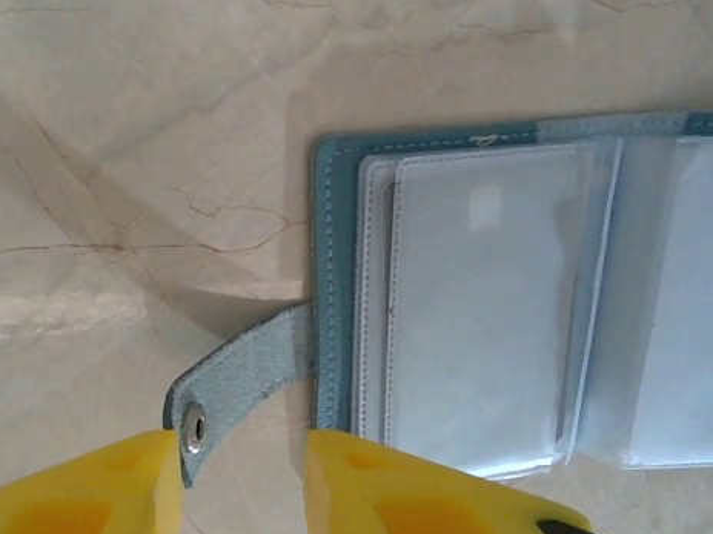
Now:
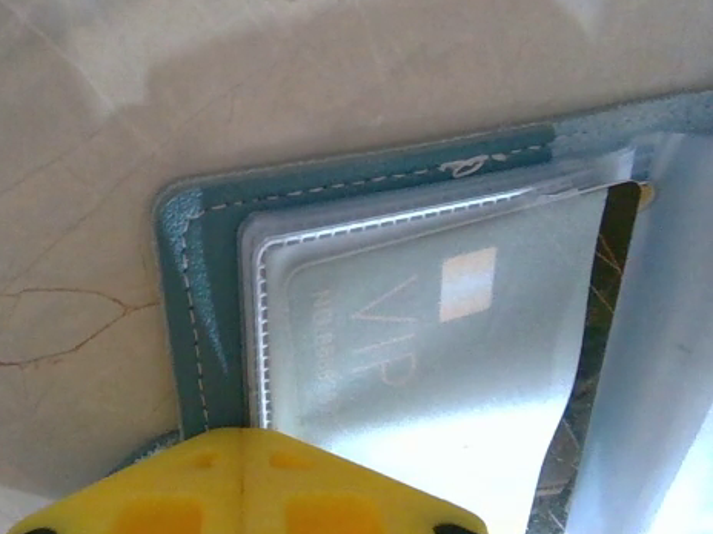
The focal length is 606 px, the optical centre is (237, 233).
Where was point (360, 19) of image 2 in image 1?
[417, 66]
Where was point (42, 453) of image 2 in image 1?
[231, 315]
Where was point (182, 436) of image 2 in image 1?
[313, 310]
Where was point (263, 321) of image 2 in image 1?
[365, 231]
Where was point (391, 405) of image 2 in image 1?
[442, 300]
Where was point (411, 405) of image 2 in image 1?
[455, 302]
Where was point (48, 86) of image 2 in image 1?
[262, 96]
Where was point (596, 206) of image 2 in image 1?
[568, 179]
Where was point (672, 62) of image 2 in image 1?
[609, 94]
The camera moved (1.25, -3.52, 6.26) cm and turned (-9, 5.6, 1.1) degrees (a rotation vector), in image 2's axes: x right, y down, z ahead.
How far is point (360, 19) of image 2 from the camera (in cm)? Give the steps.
In image 1: (417, 66)
Lens distortion: small
Corrected for the turn = (417, 66) rotated by (9, -5.6, -1.1) degrees = (358, -40)
Parallax in y = -40 − 19 = -59 px
Pixels from centre = -40 − 233 = -273 px
Depth = (focal length × move down − pixels from centre × move ahead) / parallax = (606 × (-3.52) − (-273) × 6.26) / (-59) = (-2133.12 − (-1708.98)) / (-59) = -424.14 / (-59) = 7.2 cm
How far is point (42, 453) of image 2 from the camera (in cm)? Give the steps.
In image 1: (231, 315)
Lens distortion: small
Corrected for the turn = (231, 315) rotated by (9, -5.6, -1.1) degrees = (172, 220)
Parallax in y = 220 − 453 = -233 px
Pixels from centre = 220 − 233 = -13 px
Depth = (focal length × move down − pixels from centre × move ahead) / parallax = (606 × (-3.52) − (-13) × 6.26) / (-233) = (-2133.12 − (-81.38)) / (-233) = -2051.74 / (-233) = 8.8 cm
